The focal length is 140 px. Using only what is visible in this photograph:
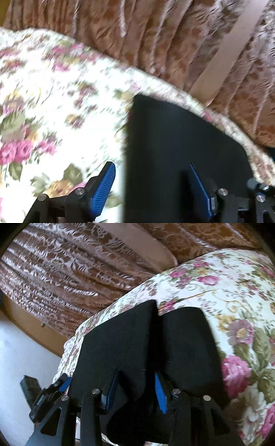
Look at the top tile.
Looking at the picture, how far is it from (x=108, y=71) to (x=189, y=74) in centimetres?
34.1

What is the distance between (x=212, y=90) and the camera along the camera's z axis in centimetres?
52.2

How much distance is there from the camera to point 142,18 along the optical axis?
0.413 meters

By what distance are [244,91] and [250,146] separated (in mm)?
305

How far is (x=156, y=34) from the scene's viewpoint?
1.502 ft

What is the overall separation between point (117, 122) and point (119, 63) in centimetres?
32.1

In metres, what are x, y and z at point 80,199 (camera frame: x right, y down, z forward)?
(-0.035, 0.050, 0.063)

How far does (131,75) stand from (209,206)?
0.437m

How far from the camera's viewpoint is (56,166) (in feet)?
0.420

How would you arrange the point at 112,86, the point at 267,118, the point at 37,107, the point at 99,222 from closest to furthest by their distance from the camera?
the point at 99,222 < the point at 37,107 < the point at 112,86 < the point at 267,118

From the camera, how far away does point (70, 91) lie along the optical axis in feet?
0.829

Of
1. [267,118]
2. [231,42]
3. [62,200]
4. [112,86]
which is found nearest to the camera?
[62,200]

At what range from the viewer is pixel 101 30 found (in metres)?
0.454

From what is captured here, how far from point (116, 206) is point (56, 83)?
0.850 ft

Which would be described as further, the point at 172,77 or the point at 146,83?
the point at 172,77

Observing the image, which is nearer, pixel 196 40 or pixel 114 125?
pixel 114 125

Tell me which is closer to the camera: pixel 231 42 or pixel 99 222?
pixel 99 222

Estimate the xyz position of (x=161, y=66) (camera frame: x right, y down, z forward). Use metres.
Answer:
(0.096, -0.189, 0.550)

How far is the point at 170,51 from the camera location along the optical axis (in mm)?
505

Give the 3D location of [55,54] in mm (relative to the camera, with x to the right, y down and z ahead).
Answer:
(-262, -187, 352)

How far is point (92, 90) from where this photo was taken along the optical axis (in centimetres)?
28.4

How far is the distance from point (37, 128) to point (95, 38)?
18.08 inches

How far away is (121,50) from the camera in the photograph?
1.677 feet
